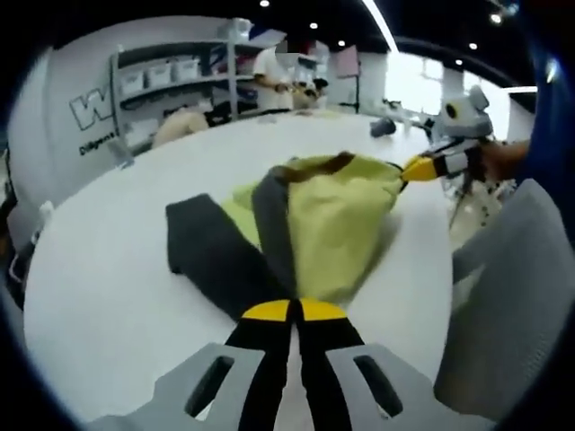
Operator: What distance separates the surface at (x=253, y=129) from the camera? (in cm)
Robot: The camera is 87.4 centimeters from the surface at (x=253, y=129).
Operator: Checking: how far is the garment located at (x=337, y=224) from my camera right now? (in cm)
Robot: It's 17.9 centimeters away.
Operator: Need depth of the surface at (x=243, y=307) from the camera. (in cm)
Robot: About 15.2 centimeters.
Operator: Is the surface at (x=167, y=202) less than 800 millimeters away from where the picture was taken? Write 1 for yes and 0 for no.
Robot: 1
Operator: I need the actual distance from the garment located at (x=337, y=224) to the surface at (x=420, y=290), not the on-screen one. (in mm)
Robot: Best guess: 128 millimeters.
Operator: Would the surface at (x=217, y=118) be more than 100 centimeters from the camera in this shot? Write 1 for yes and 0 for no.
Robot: 1
